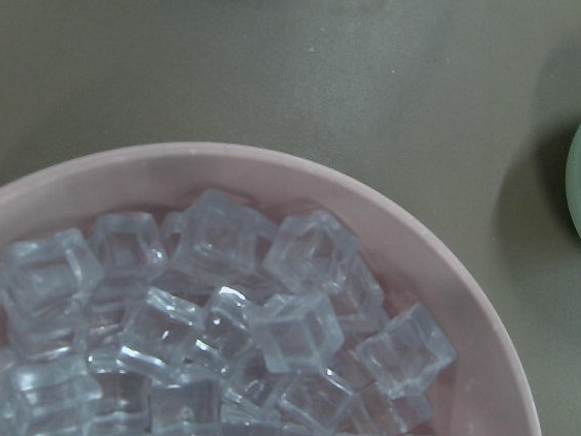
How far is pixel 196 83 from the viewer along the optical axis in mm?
230

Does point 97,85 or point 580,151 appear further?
point 580,151

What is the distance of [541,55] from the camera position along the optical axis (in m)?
0.282

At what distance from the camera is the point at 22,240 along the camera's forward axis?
5.61 inches

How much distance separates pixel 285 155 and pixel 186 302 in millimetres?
66

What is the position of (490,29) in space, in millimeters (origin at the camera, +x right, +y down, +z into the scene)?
(116, -110, 275)

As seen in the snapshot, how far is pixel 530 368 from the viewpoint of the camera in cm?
26.1

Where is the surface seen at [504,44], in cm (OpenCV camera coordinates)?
(12.5, -10.1, 27.7)

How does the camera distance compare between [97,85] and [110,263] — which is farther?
[97,85]

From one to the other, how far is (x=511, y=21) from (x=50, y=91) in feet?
0.836

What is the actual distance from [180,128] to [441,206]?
0.467ft

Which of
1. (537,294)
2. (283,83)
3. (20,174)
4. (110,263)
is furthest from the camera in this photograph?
(537,294)

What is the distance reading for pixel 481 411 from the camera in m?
0.164

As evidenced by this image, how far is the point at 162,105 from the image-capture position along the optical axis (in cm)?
22.6

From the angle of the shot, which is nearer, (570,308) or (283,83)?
(283,83)

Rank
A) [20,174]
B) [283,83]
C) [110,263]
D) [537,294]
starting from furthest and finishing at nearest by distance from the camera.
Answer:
[537,294]
[283,83]
[20,174]
[110,263]

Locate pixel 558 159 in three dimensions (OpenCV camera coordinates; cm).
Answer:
(15.6, -3.4, 27.8)

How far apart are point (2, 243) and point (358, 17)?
0.204 meters

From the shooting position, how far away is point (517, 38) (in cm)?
27.9

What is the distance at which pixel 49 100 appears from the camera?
21.4 centimetres

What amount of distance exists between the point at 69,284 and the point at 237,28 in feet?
0.495

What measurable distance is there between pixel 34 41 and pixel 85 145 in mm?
52

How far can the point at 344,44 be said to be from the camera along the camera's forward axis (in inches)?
9.90
